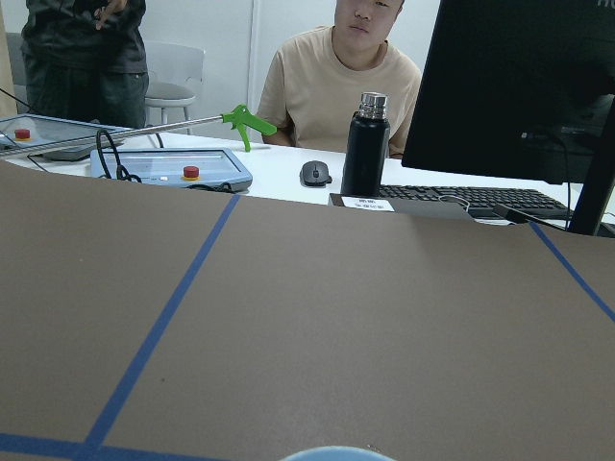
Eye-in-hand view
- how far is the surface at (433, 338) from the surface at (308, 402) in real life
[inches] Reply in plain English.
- The distance of the surface at (308, 402) from the surface at (433, 338) is about 5.1 inches.
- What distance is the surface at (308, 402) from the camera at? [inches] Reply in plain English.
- The z-distance from the camera to the surface at (308, 402) is 11.2 inches.
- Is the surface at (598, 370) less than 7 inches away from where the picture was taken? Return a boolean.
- false
